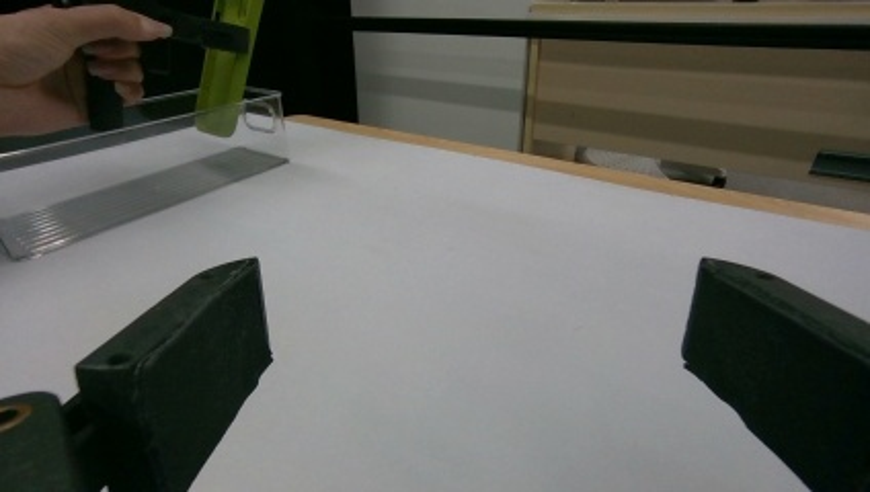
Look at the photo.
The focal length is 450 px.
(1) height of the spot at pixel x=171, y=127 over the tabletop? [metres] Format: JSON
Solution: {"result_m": 0.067}
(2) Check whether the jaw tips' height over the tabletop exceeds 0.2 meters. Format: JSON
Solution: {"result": false}
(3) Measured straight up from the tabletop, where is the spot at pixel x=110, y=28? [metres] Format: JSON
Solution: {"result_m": 0.143}
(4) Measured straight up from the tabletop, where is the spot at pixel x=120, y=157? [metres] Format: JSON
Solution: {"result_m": 0.053}
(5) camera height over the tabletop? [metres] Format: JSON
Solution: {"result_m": 0.160}
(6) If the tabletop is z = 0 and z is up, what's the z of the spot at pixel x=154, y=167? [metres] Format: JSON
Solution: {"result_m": 0.038}
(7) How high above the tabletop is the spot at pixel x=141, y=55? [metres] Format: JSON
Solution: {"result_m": 0.121}
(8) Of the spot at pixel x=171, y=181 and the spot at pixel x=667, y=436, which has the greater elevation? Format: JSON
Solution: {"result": "spot at pixel x=171, y=181"}
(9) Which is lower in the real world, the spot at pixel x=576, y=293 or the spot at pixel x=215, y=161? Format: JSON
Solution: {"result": "spot at pixel x=576, y=293"}
